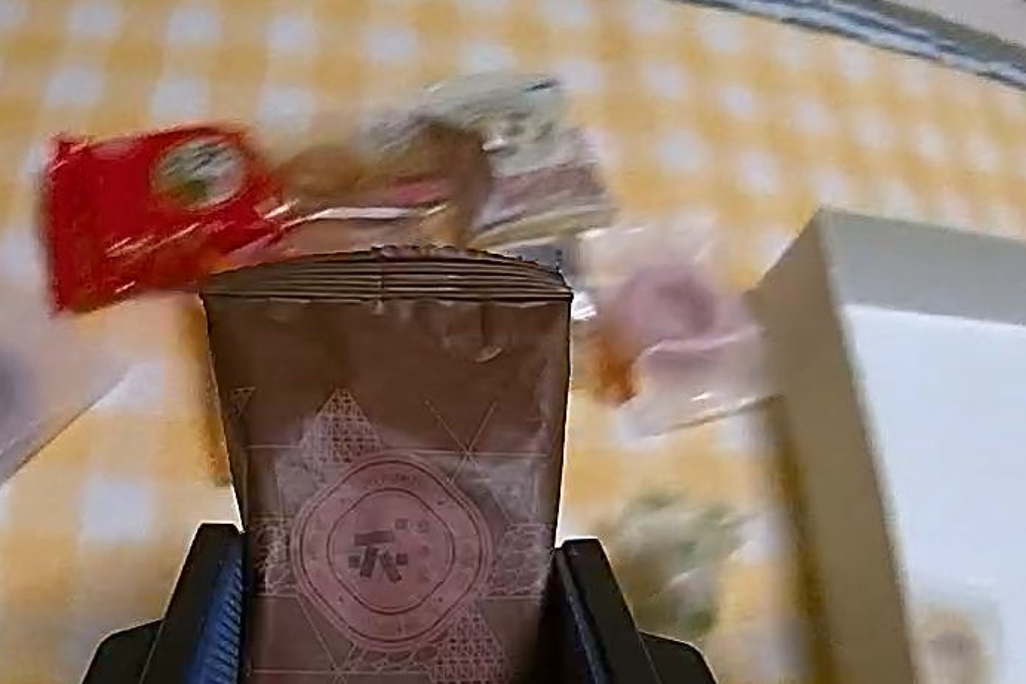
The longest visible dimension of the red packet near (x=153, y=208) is 3.1 inches.
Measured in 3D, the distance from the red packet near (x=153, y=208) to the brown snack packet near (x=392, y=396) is 7.5 inches.
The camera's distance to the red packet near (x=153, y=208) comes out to 11.2 inches.
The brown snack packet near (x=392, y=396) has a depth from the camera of 4.5 inches.
